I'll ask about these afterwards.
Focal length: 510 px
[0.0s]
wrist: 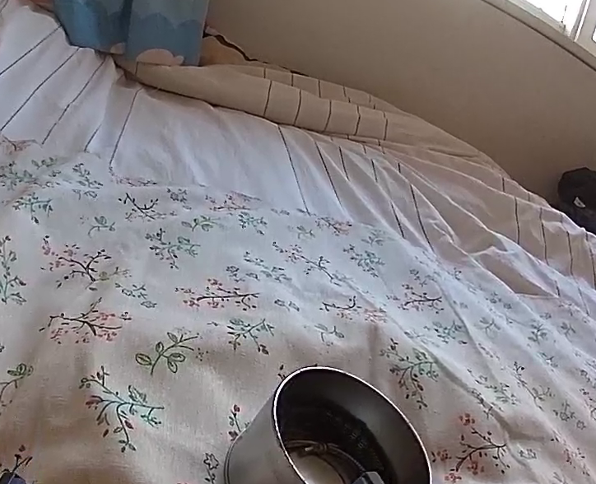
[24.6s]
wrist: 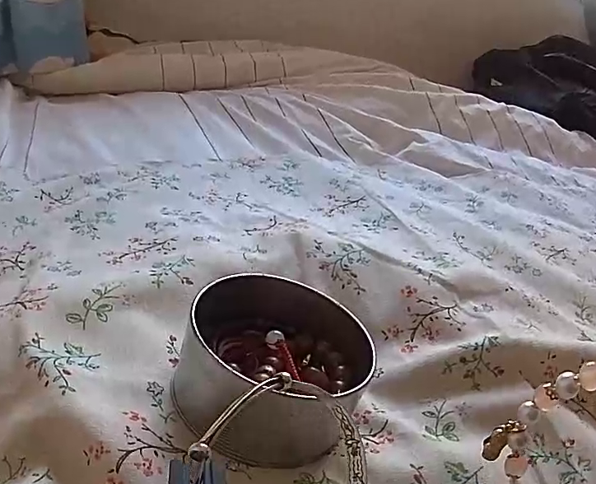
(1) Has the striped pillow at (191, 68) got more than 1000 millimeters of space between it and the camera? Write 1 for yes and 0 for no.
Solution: 0
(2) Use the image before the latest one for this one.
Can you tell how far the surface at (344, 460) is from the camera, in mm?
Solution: 280 millimeters
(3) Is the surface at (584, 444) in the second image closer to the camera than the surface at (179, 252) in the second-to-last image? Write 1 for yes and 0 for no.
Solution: 1
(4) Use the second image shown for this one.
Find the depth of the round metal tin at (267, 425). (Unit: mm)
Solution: 217 millimeters
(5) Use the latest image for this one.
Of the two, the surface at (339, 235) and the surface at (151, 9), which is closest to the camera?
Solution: the surface at (339, 235)
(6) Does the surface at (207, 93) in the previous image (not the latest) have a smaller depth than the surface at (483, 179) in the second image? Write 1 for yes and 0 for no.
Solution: 0
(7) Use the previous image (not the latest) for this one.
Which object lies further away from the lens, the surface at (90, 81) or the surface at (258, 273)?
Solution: the surface at (90, 81)
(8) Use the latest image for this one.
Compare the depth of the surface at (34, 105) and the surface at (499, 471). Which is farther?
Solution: the surface at (34, 105)
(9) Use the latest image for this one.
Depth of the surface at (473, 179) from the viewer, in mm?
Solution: 659 millimeters
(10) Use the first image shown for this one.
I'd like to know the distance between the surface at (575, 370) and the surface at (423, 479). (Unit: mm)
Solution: 318 millimeters
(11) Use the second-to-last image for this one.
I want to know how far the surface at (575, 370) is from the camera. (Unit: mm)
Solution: 465 millimeters
